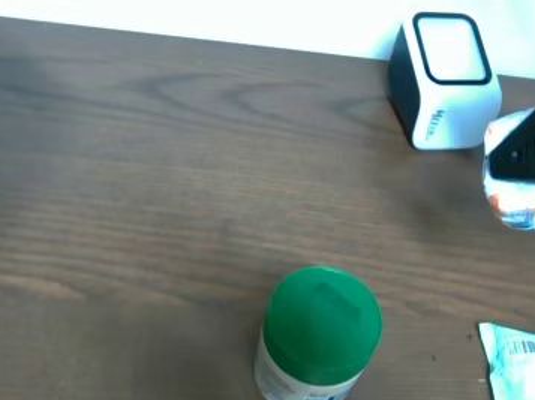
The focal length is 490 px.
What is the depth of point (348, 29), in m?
0.556
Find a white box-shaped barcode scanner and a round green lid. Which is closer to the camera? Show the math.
White box-shaped barcode scanner: pixel (444, 84), depth ~ 45.7 cm
Round green lid: pixel (324, 316), depth ~ 27.0 cm
Compare the depths: 27.0 < 45.7
Closer to the camera: round green lid
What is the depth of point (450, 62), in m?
0.467
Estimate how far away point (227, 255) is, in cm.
38.9
